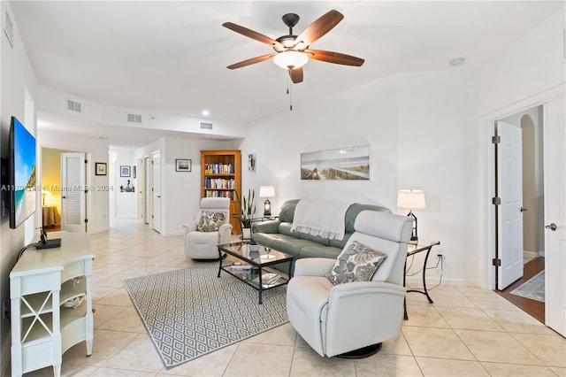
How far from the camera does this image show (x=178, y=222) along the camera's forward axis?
21.5 ft

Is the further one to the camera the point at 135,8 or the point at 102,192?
the point at 102,192

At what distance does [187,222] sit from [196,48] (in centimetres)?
469

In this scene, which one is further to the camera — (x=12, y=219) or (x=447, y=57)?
(x=447, y=57)

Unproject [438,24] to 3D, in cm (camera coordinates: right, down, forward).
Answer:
(133, -141, 240)

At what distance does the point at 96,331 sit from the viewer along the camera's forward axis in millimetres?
2377

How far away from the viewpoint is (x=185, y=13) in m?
2.24

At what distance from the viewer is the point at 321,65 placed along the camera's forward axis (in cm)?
325

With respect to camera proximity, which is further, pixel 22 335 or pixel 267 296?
pixel 267 296

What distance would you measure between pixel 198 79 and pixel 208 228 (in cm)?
234

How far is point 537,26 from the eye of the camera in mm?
2453

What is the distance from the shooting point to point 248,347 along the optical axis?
85.4 inches

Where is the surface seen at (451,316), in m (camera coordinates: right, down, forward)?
(1.59, 1.21, 2.64)

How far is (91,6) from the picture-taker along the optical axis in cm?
215

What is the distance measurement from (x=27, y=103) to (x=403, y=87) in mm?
4576

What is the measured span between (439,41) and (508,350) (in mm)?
2707

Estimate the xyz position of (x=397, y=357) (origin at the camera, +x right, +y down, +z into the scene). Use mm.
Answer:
(830, 1228, 2029)

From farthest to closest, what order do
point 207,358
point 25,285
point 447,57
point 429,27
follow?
point 447,57
point 429,27
point 207,358
point 25,285

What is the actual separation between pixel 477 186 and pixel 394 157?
0.98 metres

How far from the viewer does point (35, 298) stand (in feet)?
6.55

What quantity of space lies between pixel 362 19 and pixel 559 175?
2113 mm

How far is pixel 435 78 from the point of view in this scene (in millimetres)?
3420

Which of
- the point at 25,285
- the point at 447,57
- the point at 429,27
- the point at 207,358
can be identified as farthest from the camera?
the point at 447,57
